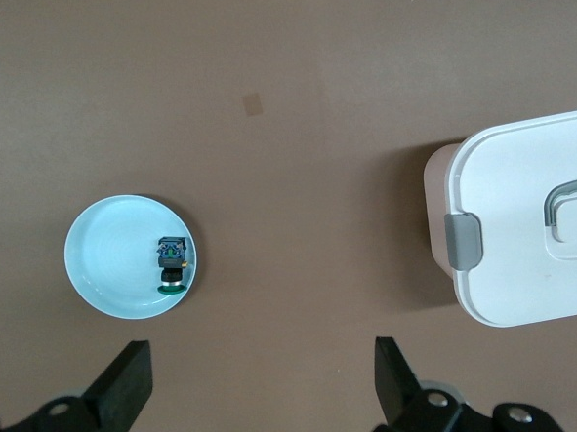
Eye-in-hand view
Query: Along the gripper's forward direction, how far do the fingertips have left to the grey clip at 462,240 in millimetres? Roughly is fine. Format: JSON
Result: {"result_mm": 255}
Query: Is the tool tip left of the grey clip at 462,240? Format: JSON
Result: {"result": true}
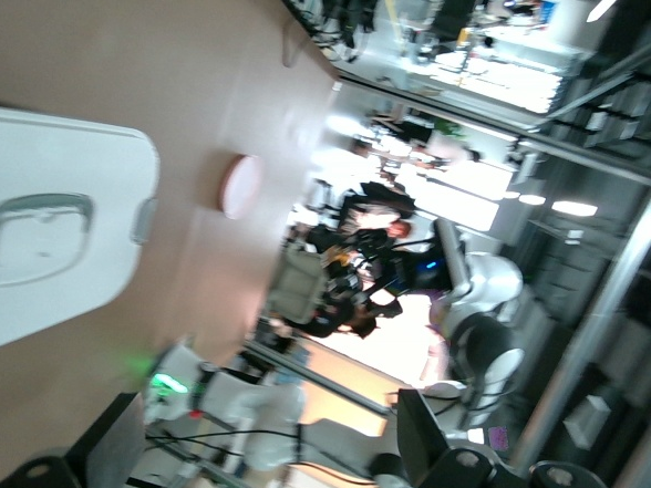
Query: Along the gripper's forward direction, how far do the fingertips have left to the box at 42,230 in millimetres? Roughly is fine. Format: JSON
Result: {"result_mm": 267}
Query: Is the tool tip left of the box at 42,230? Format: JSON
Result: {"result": false}
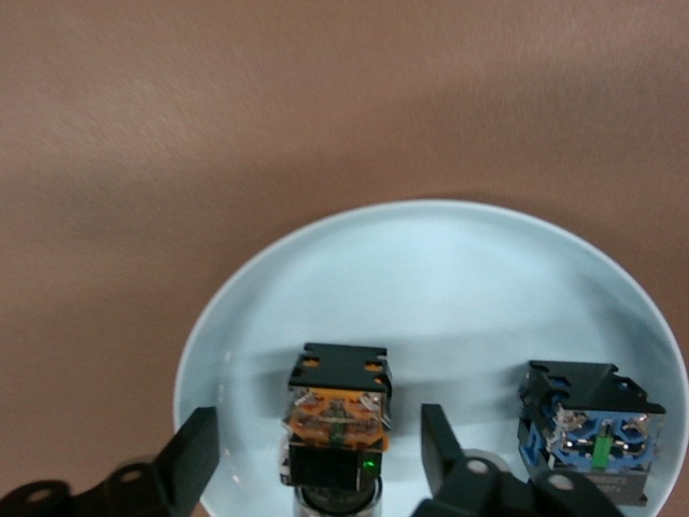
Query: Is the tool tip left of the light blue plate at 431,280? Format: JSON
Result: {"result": true}
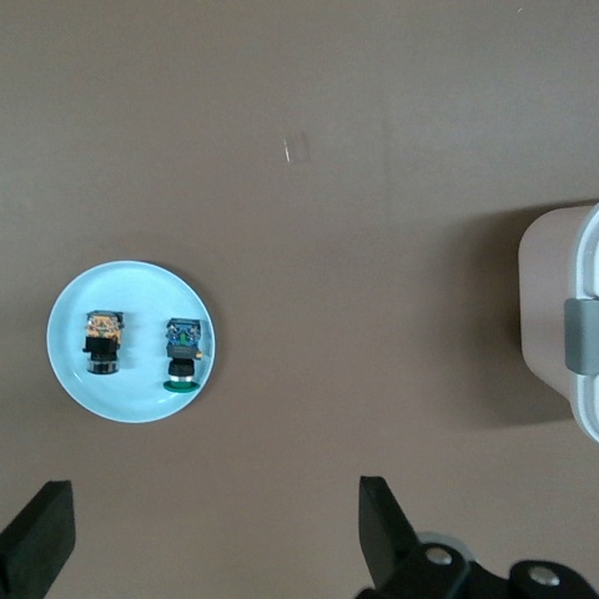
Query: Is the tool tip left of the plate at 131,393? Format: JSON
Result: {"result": false}
